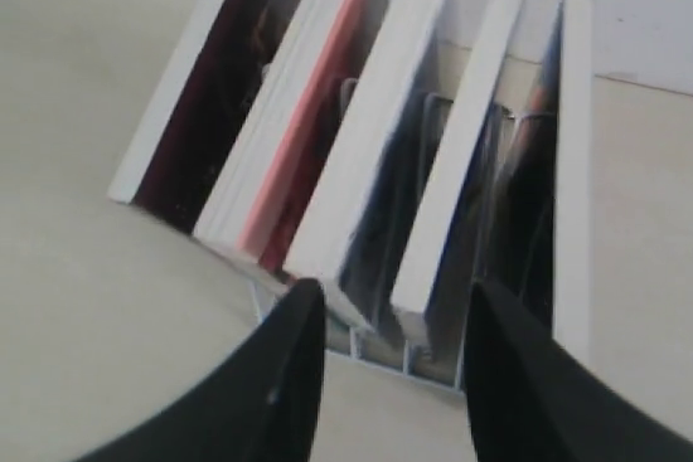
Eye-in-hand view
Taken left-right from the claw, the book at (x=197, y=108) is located 0.08 m to the left.
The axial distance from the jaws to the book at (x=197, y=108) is 0.14 m.
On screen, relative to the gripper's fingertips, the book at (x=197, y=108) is higher.
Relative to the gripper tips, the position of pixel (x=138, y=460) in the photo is lower.
